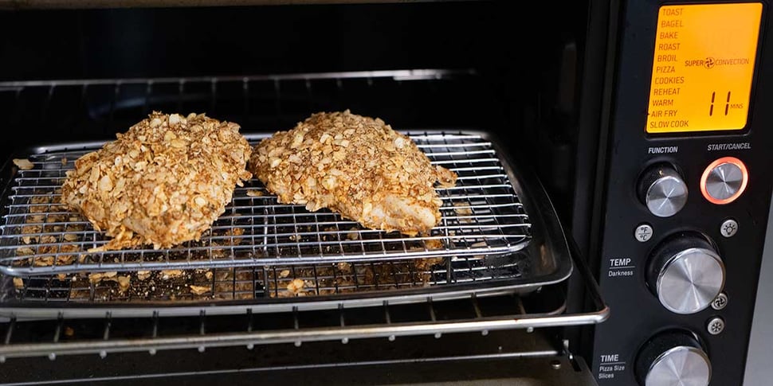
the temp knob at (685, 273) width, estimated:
4 centimeters
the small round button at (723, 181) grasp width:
3 centimeters
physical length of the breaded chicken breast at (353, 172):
11 centimeters
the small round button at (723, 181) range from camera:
64 centimeters
